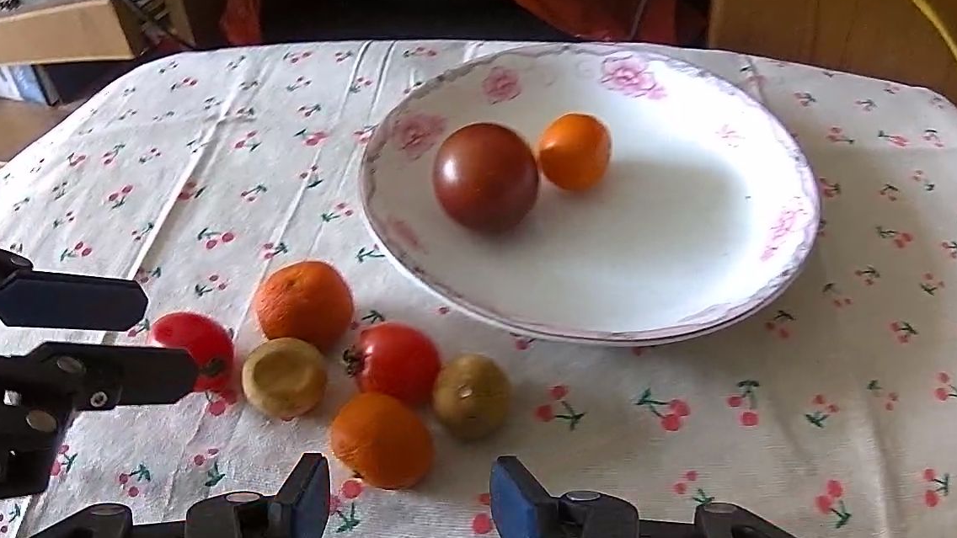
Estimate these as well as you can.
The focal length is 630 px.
If the arm slides the red tomato seen at (398, 362) to the left in the image, does that move it away from or toward the small orange seen at (573, 152)?
[A] toward
[B] away from
Answer: [B] away from
The arm sets a ruler down so it separates the small orange seen at (573, 152) from the red tomato seen at (398, 362). Which side of the ruler is the small orange seen at (573, 152) on in the image, right or left?
[A] left
[B] right
Answer: [B] right
If you pan a magnifier upward starting at the photo's bottom edge, which of the red tomato seen at (398, 362) or the dark tomato seen at (486, 178) does it pass over first?
[A] the red tomato
[B] the dark tomato
Answer: [A] the red tomato
